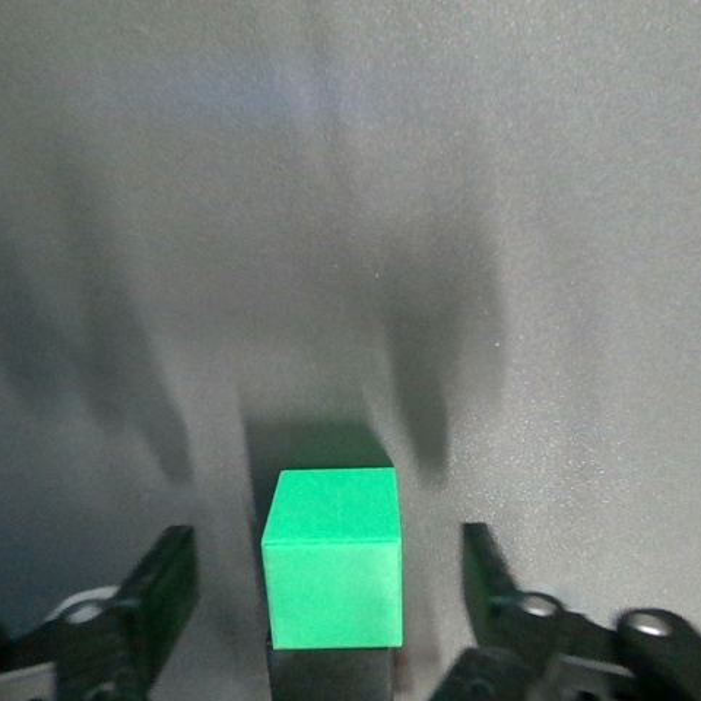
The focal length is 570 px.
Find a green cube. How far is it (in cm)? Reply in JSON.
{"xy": [332, 554], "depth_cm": 13.3}
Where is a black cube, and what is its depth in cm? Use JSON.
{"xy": [329, 679], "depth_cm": 14.9}
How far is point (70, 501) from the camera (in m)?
0.181
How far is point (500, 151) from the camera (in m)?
0.141
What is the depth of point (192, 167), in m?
0.146
